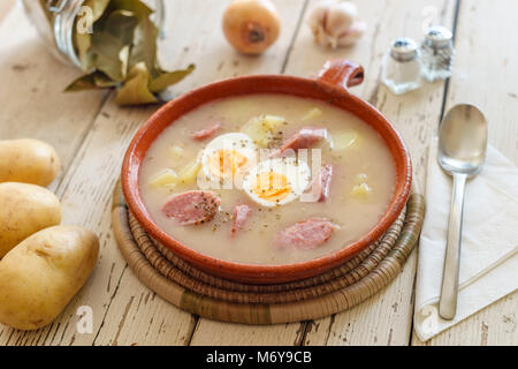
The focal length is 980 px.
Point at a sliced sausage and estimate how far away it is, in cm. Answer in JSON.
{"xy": [305, 234], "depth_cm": 68.6}
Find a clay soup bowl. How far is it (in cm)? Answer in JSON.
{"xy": [289, 85], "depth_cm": 79.4}
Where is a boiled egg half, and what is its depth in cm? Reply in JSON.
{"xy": [276, 181], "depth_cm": 73.7}
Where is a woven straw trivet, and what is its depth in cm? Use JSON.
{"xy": [266, 295], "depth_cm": 68.1}
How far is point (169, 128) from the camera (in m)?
0.779
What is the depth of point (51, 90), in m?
0.897
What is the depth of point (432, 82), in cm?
86.5
